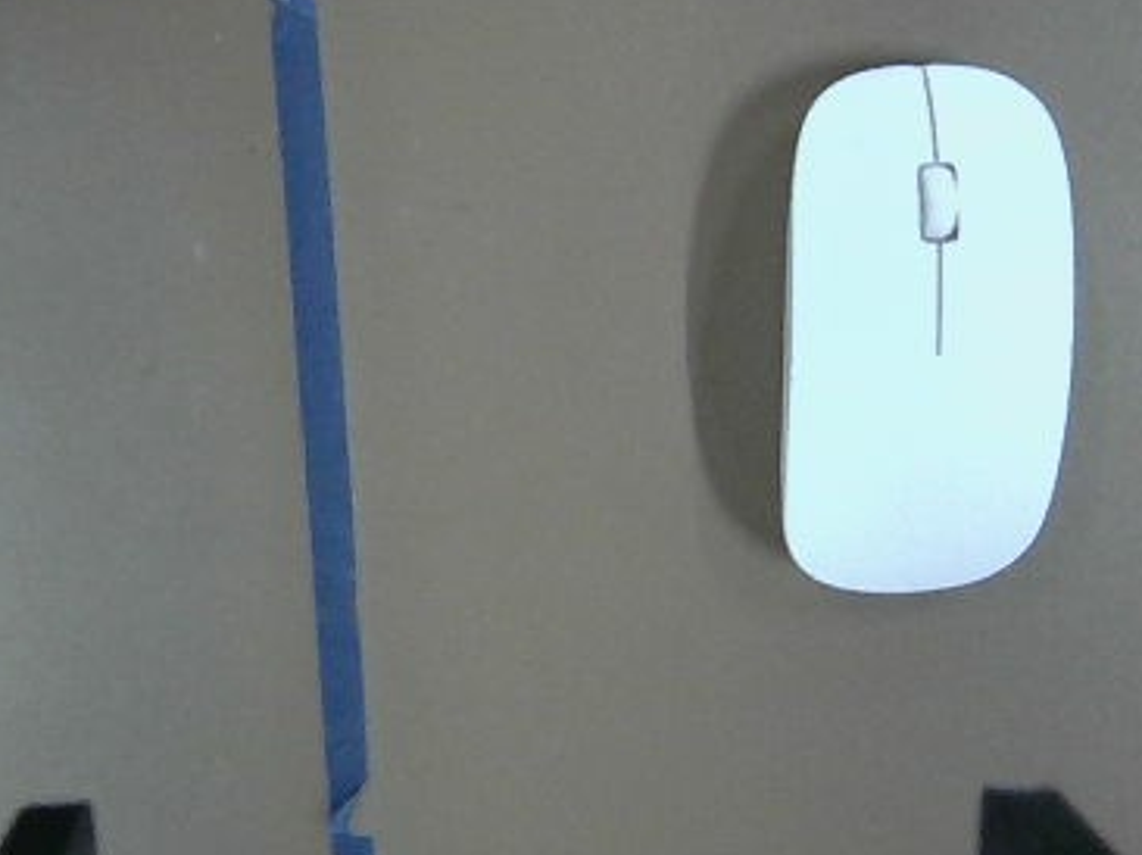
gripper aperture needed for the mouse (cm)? 5.7
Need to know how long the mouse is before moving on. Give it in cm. 11.0
